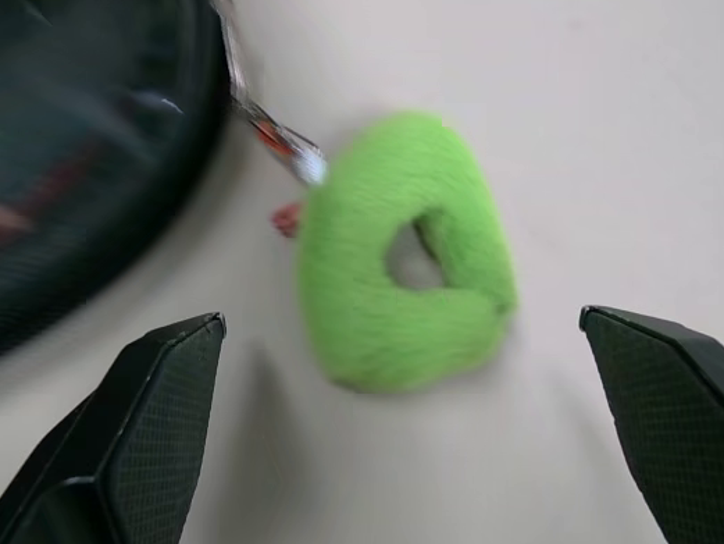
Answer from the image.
Q: What's the distance to the surface at (x=374, y=291) from the camera position? Answer in a sentence.
A: The surface at (x=374, y=291) appears at a camera distance of 12.1 centimeters.
Q: what is distance of the surface at (x=298, y=523) to the camera
Answer in a sentence.
A: The depth at the surface at (x=298, y=523) is 10.7 centimeters.
Q: Report the depth value at the surface at (x=474, y=285). Answer in a sentence.
A: In camera coordinates, the surface at (x=474, y=285) has a depth of 12.8 centimeters.
Q: Of the surface at (x=393, y=205) and the surface at (x=159, y=445), which lies nearer to the camera? Answer in a sentence.
A: Looking at the surface at (x=393, y=205) and the surface at (x=159, y=445), what sits nearer the lens is the surface at (x=159, y=445).
Q: Quick one: depth of the surface at (x=81, y=210)? Answer in a sentence.
A: From where the picture was taken, the surface at (x=81, y=210) is about 11.1 centimeters away.
Q: how far the surface at (x=81, y=210) from the surface at (x=689, y=443)
Answer in a sentence.
A: Measured point to point, the surface at (x=81, y=210) and the surface at (x=689, y=443) are 11.4 centimeters apart.
Q: How far from the camera would you say the surface at (x=689, y=443) is? Answer in a sentence.
A: The surface at (x=689, y=443) lies at roughly 7.2 centimeters from the camera.
Q: What's the as-the-crow-flies distance from the surface at (x=474, y=285) to the surface at (x=159, y=445)? Answer in a sentence.
A: The segment joining the surface at (x=474, y=285) and the surface at (x=159, y=445) has a length of 8.0 centimeters.
